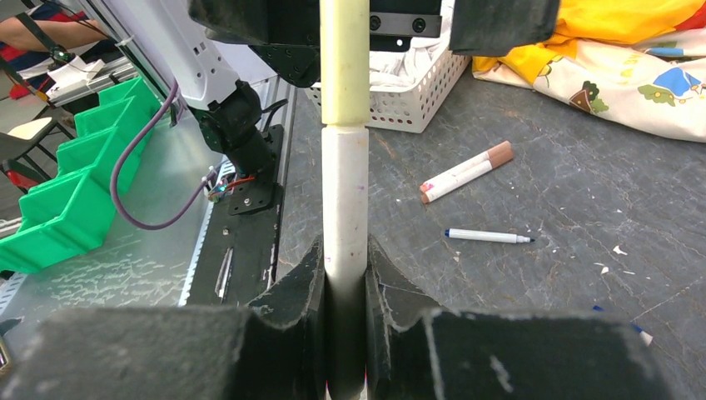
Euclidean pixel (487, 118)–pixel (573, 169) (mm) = 138
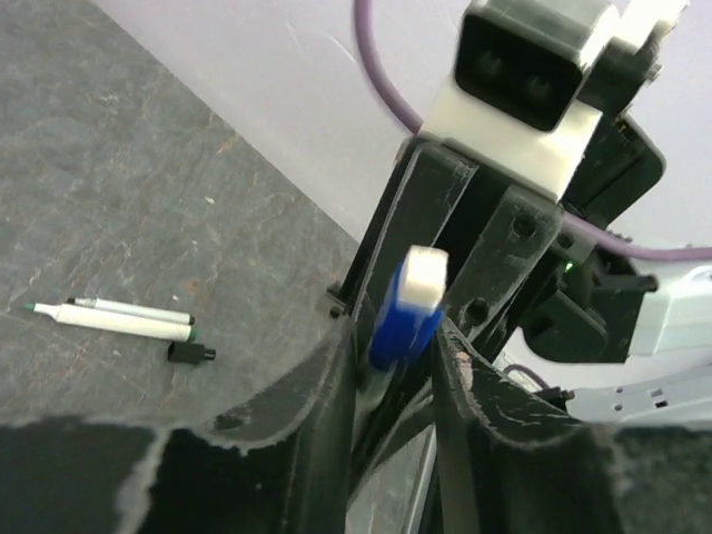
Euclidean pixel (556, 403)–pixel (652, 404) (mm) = 72
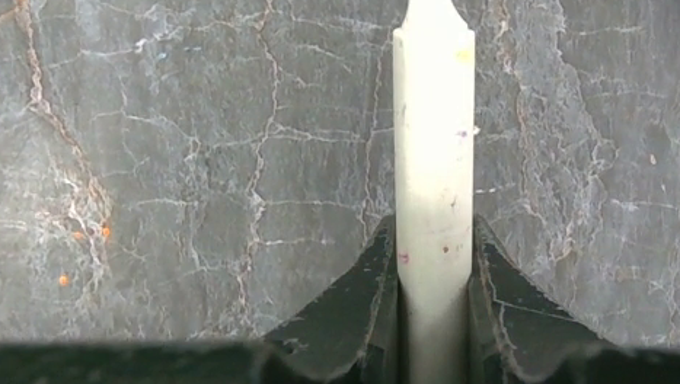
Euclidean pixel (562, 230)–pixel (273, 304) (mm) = 99
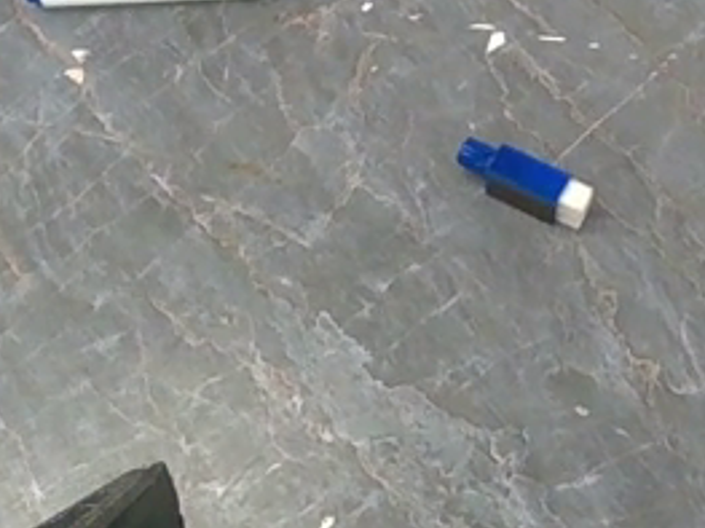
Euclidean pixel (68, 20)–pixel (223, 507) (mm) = 167
